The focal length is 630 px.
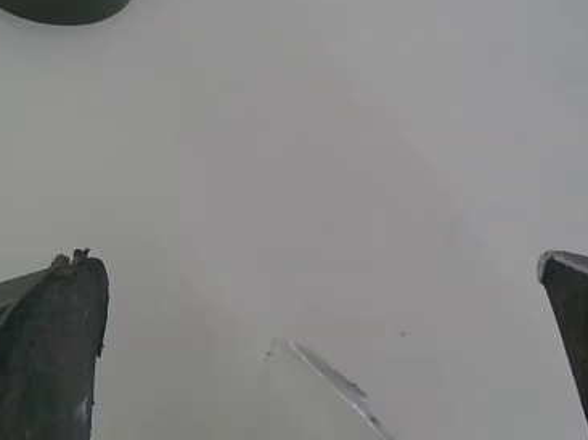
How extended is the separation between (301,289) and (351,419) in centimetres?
3.3

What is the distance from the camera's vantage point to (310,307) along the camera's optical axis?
15.8cm

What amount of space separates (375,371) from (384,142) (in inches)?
2.79

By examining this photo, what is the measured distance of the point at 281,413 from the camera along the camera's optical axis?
0.143m

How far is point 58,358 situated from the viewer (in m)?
0.077

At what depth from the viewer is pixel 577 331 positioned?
91mm

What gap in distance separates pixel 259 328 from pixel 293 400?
0.060ft

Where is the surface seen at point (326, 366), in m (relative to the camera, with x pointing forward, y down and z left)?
(0.153, 0.035, -0.008)

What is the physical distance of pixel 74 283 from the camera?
0.086 metres

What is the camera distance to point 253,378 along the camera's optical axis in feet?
0.469

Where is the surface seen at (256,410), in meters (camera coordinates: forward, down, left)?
(0.140, 0.042, 0.009)

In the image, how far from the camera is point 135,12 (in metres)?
0.172

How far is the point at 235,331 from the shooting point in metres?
0.145

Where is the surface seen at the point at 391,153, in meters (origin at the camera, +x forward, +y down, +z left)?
(0.191, -0.020, -0.029)

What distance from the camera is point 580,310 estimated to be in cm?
9.0

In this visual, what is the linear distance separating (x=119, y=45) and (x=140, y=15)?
0.51 inches
